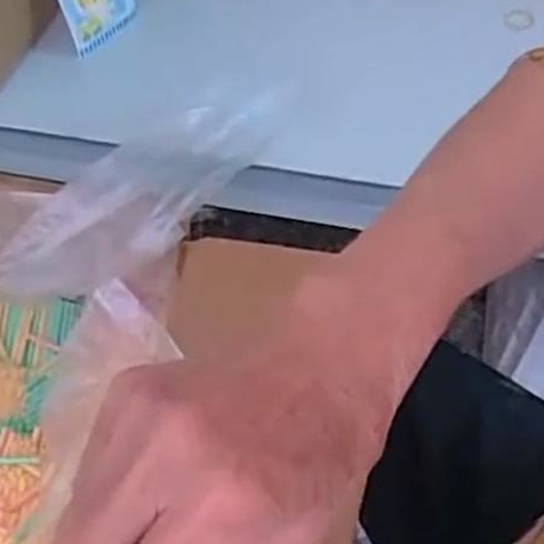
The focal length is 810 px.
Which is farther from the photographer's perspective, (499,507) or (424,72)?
(424,72)

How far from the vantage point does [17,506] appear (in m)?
0.450

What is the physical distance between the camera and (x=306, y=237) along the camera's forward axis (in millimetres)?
612

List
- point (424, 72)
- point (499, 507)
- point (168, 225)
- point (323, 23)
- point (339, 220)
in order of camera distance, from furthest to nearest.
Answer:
point (424, 72) > point (323, 23) > point (339, 220) > point (499, 507) > point (168, 225)

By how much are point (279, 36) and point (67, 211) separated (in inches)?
39.98

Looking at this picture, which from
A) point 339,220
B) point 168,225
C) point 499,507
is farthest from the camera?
point 339,220

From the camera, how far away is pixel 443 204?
0.306 meters

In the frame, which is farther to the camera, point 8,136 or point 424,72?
point 424,72

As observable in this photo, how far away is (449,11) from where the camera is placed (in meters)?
1.620

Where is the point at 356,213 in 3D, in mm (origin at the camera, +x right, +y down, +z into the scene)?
(63, -42, 613)

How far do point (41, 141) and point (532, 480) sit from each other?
0.434 m

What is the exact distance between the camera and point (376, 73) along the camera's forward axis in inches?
64.41

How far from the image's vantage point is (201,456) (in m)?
0.202

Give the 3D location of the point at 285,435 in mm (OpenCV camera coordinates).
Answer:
(4, 45, 219)

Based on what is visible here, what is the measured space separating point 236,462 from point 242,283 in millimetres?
260

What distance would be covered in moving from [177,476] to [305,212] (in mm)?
422

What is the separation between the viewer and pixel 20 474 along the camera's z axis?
0.465 m

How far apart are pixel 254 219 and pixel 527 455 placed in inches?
10.12

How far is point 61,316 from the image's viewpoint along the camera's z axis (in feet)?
1.983

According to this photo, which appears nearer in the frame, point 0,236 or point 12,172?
point 0,236

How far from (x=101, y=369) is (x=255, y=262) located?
4.40 inches

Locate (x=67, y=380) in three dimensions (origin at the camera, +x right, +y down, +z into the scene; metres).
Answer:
(-0.107, 0.057, 0.418)

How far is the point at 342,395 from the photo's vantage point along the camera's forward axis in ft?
0.791
